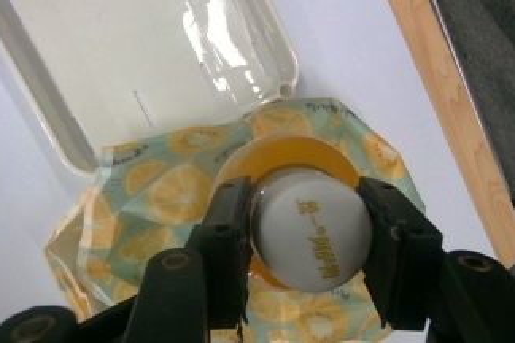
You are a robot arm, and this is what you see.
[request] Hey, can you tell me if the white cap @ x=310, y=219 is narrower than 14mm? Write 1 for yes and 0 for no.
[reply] 0
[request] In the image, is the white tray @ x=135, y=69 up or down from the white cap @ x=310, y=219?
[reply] up
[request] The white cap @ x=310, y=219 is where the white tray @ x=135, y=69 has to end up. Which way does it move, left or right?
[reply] right
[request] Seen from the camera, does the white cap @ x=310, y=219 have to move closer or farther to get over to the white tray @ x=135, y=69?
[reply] farther
